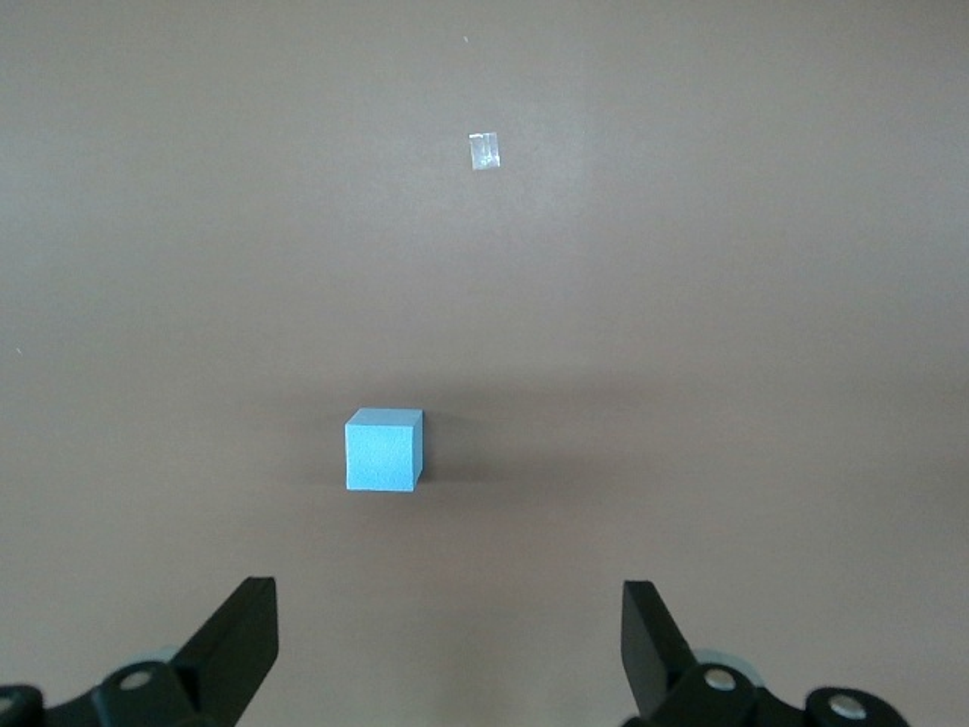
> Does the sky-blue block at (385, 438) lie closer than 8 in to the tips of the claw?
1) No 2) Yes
1
